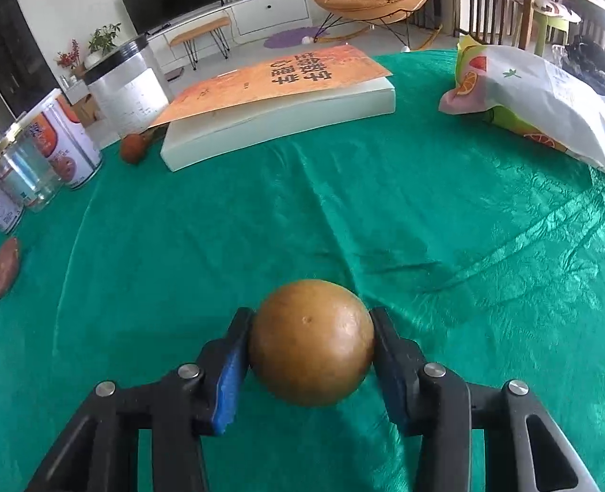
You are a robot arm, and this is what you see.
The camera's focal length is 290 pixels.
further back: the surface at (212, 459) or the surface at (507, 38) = The surface at (507, 38)
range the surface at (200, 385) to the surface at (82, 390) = 15.6 cm
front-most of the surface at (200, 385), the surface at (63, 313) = The surface at (200, 385)
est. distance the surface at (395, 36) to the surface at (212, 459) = 220.7 cm
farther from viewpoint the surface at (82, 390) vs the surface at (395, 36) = The surface at (395, 36)
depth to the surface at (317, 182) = 19.4 cm
